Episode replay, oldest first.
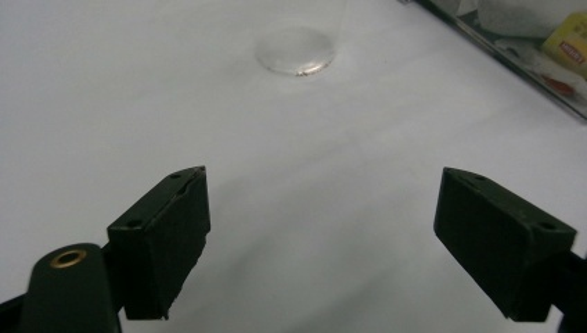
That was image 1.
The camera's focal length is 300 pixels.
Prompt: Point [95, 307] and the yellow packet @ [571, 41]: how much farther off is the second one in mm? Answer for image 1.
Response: 102

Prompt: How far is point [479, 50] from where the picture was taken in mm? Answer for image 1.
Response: 189

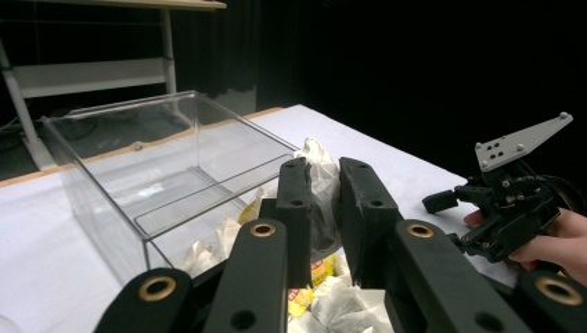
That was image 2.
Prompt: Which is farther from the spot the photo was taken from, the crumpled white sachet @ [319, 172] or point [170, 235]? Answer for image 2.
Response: point [170, 235]

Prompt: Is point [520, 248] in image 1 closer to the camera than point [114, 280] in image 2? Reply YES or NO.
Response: YES.

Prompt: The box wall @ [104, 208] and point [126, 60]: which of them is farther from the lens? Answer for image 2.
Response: point [126, 60]

